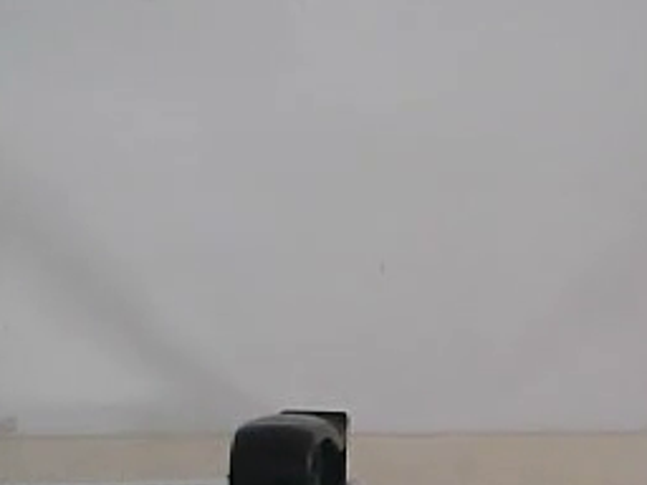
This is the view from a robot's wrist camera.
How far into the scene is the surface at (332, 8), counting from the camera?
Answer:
Approximately 24.8 in.
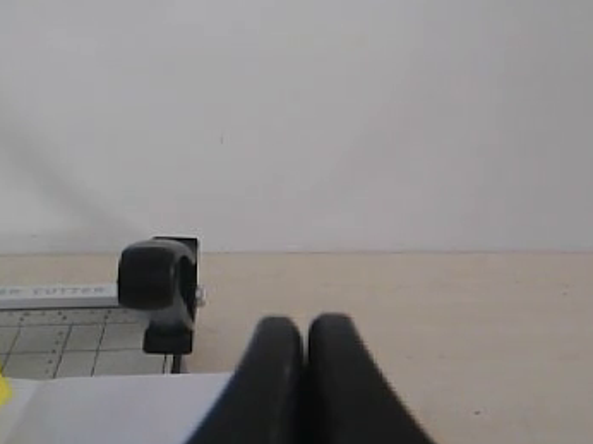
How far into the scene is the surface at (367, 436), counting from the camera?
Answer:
Approximately 3.4 in.
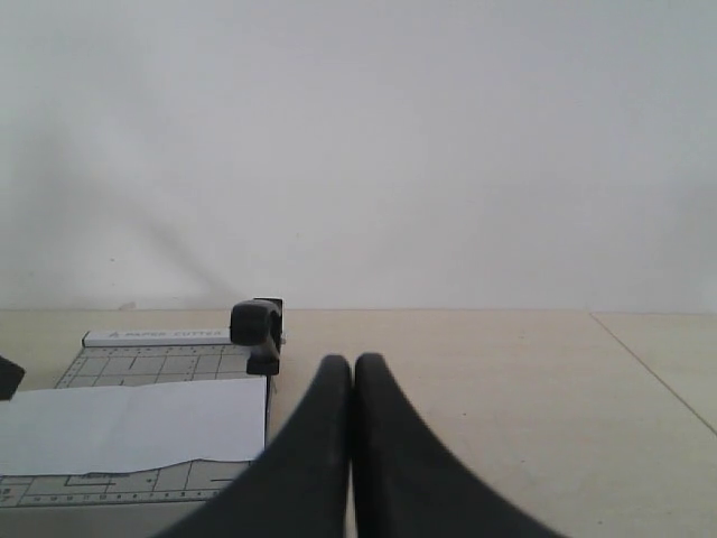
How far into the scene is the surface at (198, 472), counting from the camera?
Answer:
Approximately 15.3 in.
